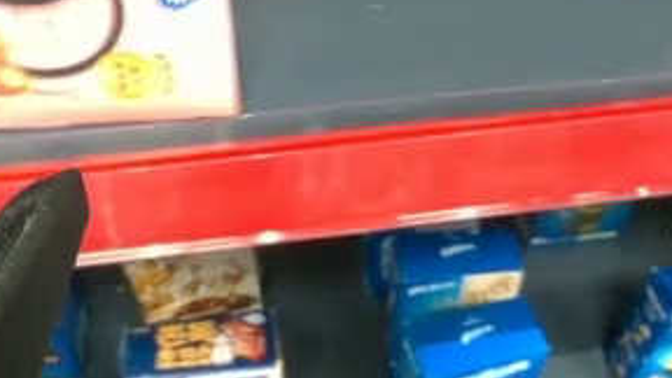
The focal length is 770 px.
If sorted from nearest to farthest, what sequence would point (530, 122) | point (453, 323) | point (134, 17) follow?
point (134, 17) → point (530, 122) → point (453, 323)

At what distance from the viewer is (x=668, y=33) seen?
0.322 m

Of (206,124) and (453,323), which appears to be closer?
(206,124)

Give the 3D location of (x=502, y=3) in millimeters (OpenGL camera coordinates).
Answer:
(70, 77, -330)

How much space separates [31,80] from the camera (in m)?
0.262

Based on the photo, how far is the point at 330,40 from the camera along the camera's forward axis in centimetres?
30.7

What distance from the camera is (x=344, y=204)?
30.3 centimetres

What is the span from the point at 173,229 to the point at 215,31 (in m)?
0.081

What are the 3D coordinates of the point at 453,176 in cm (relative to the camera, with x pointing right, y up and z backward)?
(4.6, 0.5, -30.4)

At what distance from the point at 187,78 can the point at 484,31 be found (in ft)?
0.406

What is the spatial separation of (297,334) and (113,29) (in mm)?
475

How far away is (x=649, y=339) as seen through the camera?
2.044 ft

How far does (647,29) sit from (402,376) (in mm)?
363

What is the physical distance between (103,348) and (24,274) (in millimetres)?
594

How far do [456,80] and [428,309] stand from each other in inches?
12.42

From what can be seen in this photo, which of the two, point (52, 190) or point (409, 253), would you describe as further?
point (409, 253)

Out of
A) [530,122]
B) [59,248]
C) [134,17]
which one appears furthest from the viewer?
[530,122]

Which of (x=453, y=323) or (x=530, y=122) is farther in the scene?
(x=453, y=323)

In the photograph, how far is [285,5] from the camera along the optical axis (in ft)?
1.048

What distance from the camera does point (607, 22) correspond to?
32.5cm

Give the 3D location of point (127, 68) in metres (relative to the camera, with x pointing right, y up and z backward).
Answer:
(-0.071, 0.041, -0.263)

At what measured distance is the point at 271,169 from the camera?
0.943 feet

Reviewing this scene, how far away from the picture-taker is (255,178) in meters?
0.289
